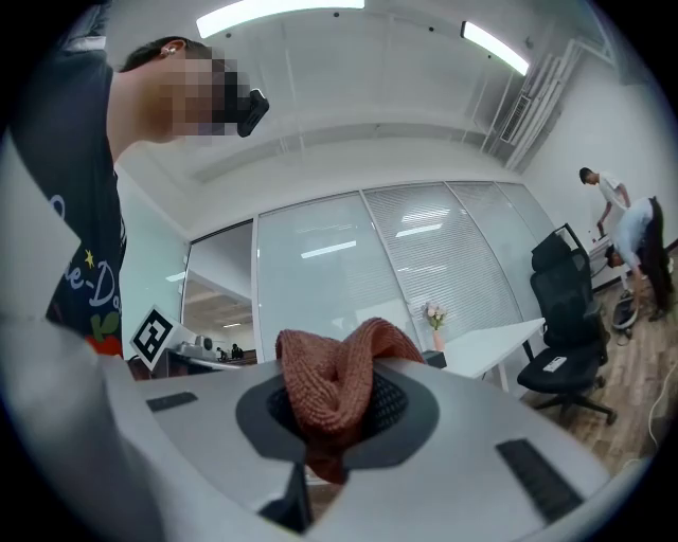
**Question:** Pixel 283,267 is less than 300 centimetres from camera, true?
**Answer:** yep

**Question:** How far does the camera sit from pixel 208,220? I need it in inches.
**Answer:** I'd estimate 64.4 inches.

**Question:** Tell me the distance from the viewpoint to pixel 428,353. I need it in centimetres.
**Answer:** 69.6 centimetres.

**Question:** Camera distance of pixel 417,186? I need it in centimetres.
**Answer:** Looks like 173.9 centimetres.

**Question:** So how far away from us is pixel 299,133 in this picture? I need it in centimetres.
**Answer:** Maybe 187.4 centimetres.

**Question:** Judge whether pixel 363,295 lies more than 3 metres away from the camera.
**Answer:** nope

